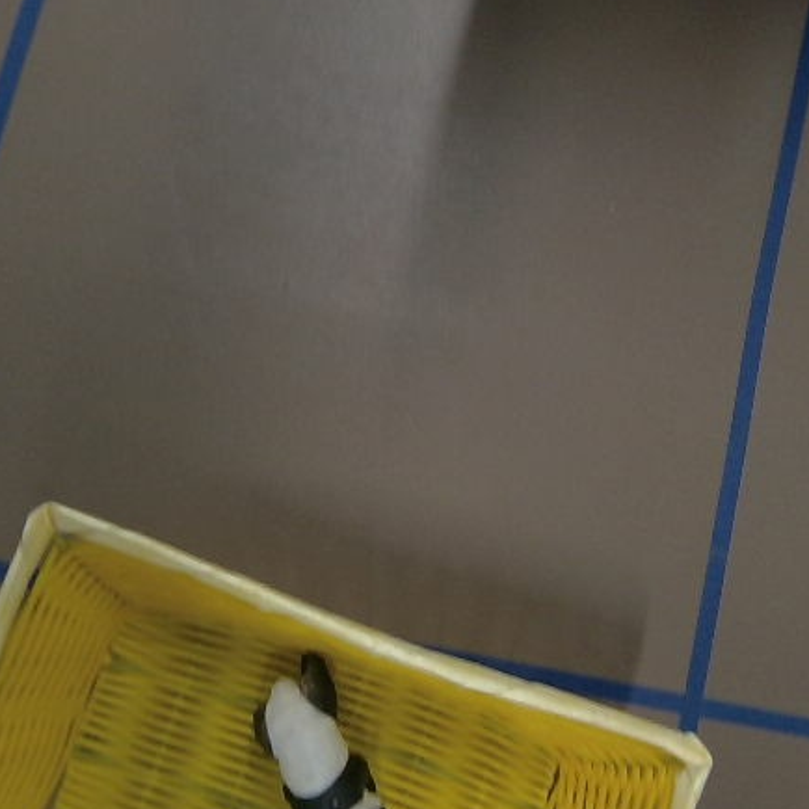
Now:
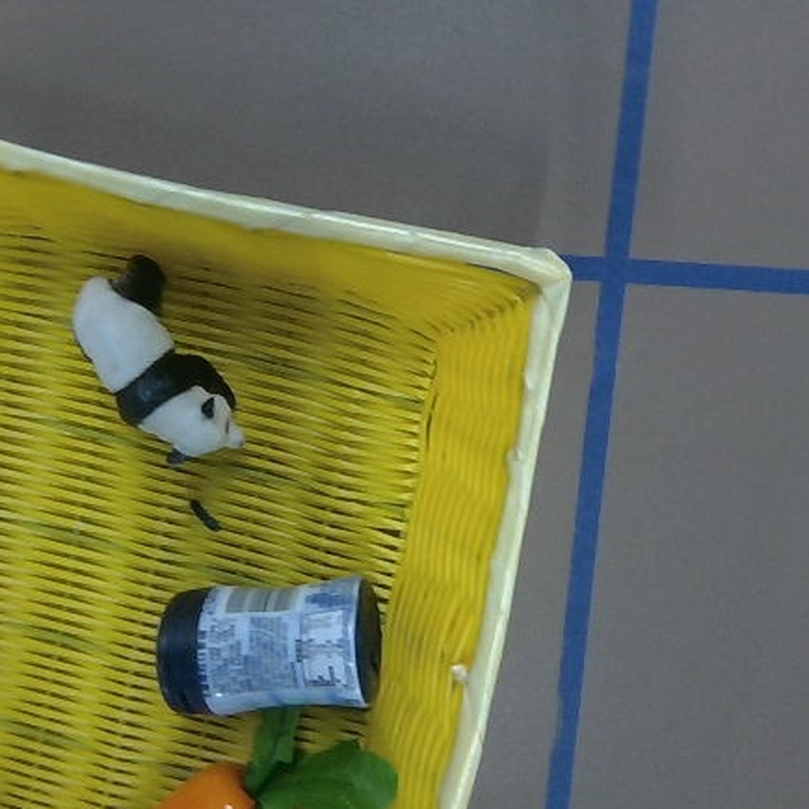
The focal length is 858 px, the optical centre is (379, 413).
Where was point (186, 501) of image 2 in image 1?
out of view
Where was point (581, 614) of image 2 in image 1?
out of view
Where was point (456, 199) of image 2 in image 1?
[574, 632]
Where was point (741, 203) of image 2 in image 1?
[788, 664]
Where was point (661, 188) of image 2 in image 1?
[730, 644]
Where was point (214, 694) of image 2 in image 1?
out of view
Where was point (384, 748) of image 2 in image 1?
out of view
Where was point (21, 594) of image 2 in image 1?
out of view
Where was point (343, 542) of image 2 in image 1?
out of view
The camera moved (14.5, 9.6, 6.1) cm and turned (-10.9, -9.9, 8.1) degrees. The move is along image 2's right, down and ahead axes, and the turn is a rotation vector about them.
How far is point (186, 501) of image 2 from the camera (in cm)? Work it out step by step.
Match in image 1: out of view, so can't triangulate
Depth by eye ≈ 35.8 cm
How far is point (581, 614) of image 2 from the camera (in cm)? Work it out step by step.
Match in image 1: out of view, so can't triangulate
Depth by eye ≈ 35.9 cm
